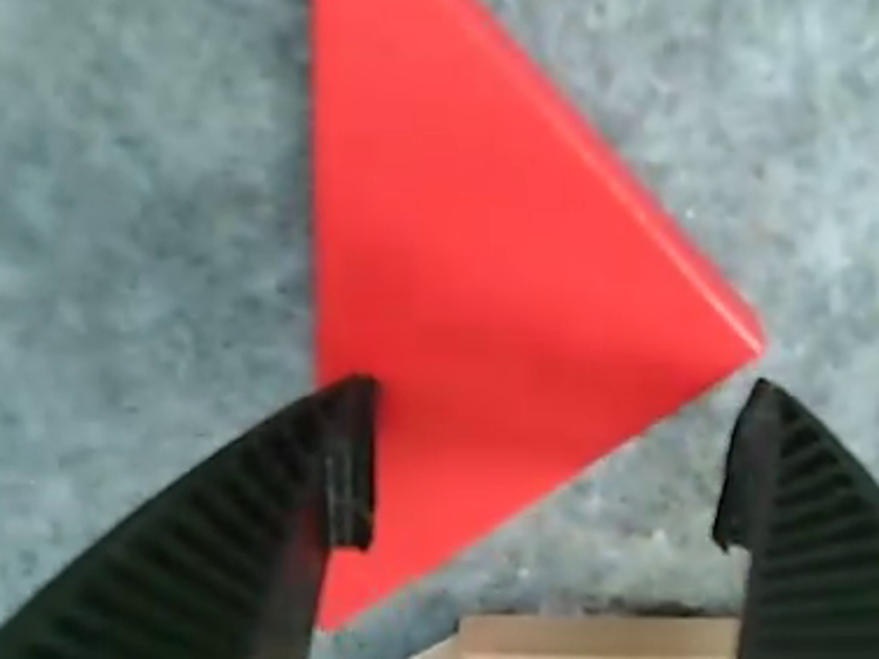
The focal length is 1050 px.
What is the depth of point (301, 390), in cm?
13.0
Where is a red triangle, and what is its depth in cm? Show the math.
Pixel: (533, 313)
Edges: (314, 236), (679, 228)
Size in pixels = sqrt((679 - 314)^2 + (236 - 228)^2) = 365 px
True size ≈ 4.0 cm
Depth = focal length * true size / size in pixels = 1050 * 4.0 / 365 = 11.5 cm
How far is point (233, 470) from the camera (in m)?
0.102
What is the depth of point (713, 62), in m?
0.112
